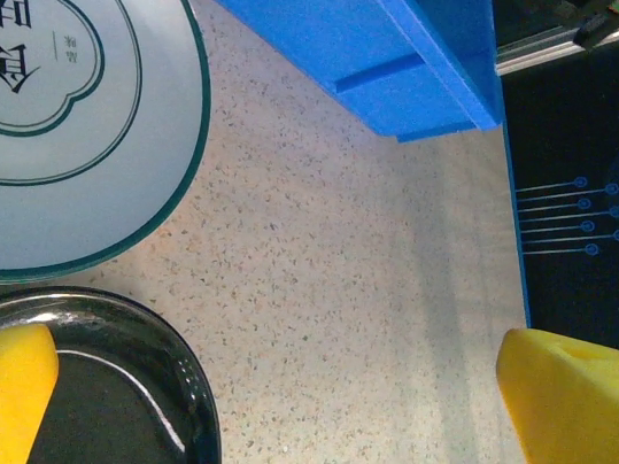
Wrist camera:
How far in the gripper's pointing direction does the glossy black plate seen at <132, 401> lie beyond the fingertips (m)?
~0.05m.
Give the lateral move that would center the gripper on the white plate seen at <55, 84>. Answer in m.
0.09m left.
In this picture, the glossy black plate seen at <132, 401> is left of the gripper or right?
Left.
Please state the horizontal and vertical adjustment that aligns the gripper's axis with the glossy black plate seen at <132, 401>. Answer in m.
0.06m left, 0.09m down.
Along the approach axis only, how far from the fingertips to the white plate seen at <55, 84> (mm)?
~117mm.
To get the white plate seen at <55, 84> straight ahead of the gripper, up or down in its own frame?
Up.
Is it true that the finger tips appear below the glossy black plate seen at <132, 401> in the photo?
No.
